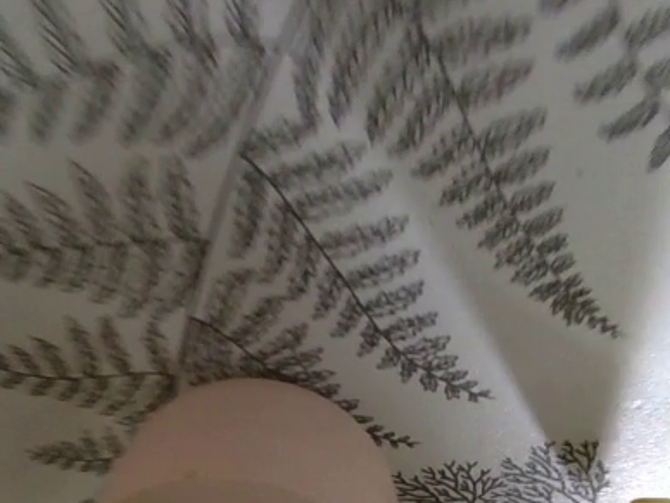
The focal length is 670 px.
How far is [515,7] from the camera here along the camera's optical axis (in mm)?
73

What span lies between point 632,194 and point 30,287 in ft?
0.249

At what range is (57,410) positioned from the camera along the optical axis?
9.5cm

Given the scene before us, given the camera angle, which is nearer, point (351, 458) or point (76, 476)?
point (351, 458)

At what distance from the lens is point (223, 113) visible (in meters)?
0.078

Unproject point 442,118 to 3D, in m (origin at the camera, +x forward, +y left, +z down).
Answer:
(0.077, -0.012, -0.015)

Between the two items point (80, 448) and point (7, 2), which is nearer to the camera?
point (7, 2)

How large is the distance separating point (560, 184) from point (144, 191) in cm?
4.9

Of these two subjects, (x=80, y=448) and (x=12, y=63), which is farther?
(x=80, y=448)

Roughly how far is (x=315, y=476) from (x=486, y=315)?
0.100ft

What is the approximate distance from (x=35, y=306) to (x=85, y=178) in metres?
0.021

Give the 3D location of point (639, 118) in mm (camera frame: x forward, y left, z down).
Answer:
(77, -33, -14)

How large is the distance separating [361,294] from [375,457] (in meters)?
0.022

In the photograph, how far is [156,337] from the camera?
0.090 m

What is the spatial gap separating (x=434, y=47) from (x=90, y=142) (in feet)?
0.134

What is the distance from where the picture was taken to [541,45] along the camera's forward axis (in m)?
0.074

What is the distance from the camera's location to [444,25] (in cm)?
7.4

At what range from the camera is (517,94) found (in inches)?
3.00

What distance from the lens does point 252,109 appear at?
0.077 meters

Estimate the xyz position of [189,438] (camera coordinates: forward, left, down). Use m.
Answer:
(0.075, 0.017, 0.021)

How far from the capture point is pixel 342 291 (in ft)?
0.282
